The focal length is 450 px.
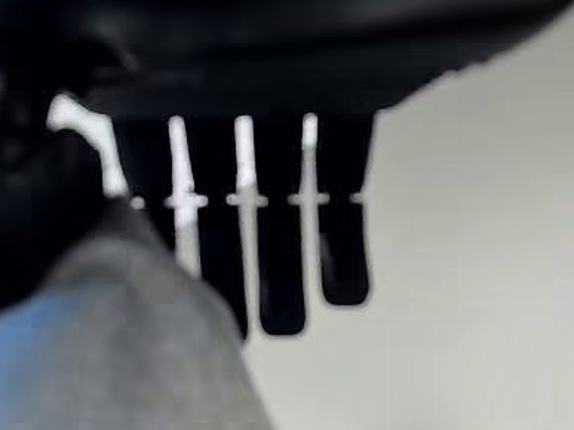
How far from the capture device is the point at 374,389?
0.567 m

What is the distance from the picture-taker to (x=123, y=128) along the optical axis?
0.368 feet

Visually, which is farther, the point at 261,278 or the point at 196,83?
the point at 261,278

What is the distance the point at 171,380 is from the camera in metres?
0.069

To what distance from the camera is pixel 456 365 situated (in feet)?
1.757

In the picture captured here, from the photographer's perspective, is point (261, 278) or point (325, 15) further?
point (261, 278)

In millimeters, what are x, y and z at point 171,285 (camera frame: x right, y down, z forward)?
(-20, 12, 77)

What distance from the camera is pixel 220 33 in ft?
0.171

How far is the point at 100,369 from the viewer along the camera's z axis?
0.060m

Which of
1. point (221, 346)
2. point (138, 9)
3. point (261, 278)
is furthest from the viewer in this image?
point (261, 278)

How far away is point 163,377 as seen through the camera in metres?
0.069

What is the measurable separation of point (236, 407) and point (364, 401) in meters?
0.541

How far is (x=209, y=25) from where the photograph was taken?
0.051m

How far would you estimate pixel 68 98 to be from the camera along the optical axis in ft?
0.210

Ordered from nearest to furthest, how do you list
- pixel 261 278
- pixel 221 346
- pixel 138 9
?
1. pixel 138 9
2. pixel 221 346
3. pixel 261 278

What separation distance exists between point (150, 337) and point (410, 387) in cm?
54.5

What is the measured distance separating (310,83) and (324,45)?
0.034ft

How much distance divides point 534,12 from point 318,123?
6.1cm

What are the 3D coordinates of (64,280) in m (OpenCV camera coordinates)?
(-0.033, 0.010, 0.064)

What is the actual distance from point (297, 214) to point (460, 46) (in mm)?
71

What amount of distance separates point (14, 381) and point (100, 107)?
4.1 centimetres

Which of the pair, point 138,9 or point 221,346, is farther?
point 221,346

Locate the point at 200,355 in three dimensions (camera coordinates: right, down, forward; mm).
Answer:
(-15, 24, 75)
